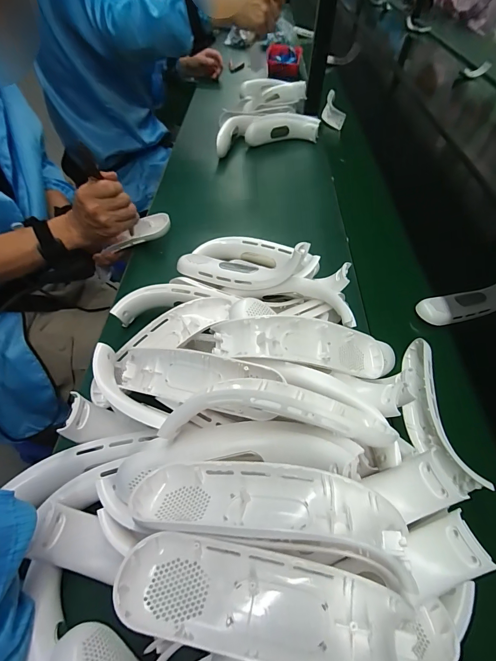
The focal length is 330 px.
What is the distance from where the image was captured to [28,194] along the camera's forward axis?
2.237 ft

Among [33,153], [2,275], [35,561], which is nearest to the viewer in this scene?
[35,561]

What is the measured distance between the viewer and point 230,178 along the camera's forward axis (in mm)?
799

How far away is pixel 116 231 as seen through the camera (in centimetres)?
53.5

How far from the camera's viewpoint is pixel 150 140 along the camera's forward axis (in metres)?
1.186

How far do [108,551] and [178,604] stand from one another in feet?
0.398

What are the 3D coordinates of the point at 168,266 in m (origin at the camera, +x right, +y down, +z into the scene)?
(-0.137, -0.110, 0.600)

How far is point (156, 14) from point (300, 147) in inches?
16.18

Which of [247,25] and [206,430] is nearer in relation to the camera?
[206,430]

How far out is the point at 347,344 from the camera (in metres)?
0.377

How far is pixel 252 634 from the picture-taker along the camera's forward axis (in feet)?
0.590

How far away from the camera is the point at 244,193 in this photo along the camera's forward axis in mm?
756

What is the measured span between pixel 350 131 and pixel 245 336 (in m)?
1.089

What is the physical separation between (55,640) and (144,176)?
123.0 centimetres

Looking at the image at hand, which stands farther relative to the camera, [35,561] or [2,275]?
[2,275]

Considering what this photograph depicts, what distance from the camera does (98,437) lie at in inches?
13.11

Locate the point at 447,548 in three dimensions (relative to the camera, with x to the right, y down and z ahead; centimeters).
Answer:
(14.8, 16.1, 22.5)

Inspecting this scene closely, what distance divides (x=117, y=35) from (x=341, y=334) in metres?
0.845

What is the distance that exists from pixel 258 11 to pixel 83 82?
1.798 feet

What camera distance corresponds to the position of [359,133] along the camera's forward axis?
115.1 cm

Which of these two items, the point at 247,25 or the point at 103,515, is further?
the point at 247,25

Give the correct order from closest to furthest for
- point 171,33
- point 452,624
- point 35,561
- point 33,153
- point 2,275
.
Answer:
point 452,624, point 35,561, point 2,275, point 33,153, point 171,33

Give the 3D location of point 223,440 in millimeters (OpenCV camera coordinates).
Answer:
(-21, 98, 286)
